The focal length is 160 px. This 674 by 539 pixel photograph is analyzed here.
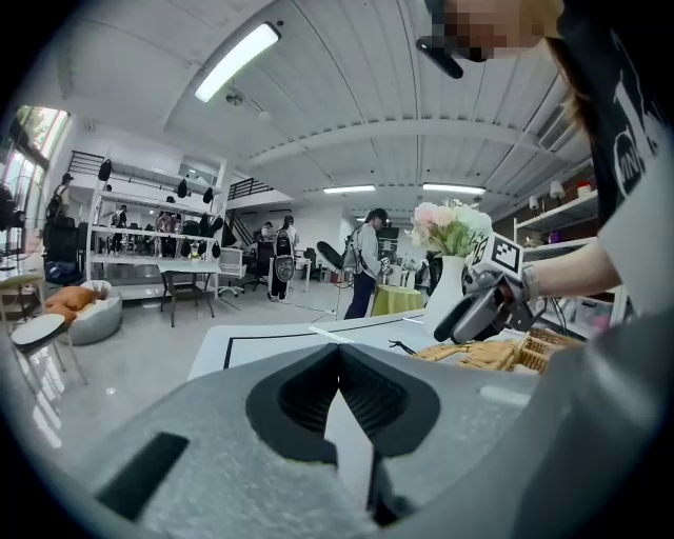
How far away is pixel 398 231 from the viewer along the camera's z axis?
4835 millimetres

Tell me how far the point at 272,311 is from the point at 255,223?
12.045 ft

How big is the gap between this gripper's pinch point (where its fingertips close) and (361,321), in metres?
0.326

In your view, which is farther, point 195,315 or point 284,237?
point 284,237

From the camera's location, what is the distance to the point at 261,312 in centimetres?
227.9

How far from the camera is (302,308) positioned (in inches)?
106.56

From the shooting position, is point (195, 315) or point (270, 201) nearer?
point (195, 315)

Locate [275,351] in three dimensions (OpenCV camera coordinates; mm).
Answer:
(-106, 146, 244)

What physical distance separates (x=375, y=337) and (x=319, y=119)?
9.095ft

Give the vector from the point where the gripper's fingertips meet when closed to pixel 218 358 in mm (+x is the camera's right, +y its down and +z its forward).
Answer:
(-188, 87, 78)

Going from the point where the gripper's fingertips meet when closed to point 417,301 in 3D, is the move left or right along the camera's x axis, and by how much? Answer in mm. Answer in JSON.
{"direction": "right", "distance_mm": 858}

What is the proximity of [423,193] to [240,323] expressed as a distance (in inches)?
185.32

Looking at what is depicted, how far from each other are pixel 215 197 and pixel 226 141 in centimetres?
112.6

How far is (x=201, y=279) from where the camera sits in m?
2.737

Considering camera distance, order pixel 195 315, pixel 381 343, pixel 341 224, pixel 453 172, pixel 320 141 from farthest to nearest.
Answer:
1. pixel 341 224
2. pixel 453 172
3. pixel 320 141
4. pixel 195 315
5. pixel 381 343

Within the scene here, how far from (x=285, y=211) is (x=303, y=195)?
0.750 meters

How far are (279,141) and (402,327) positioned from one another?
337.8 centimetres

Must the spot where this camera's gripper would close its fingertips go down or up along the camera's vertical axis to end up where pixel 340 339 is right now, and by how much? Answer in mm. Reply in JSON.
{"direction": "down", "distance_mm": 102}

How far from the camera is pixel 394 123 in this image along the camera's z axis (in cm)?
166.7

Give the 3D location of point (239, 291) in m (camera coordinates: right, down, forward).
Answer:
(-2.086, 0.533, 3.059)

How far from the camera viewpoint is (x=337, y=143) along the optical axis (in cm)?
219.9

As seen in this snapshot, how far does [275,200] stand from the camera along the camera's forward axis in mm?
4489

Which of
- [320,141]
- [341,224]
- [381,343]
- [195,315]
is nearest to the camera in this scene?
[381,343]

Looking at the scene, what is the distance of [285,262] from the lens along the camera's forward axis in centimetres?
271.8

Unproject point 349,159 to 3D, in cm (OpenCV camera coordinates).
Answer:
(23.4, -215.4, 284.8)

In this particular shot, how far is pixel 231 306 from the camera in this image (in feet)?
7.285

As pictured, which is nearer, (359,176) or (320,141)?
(320,141)
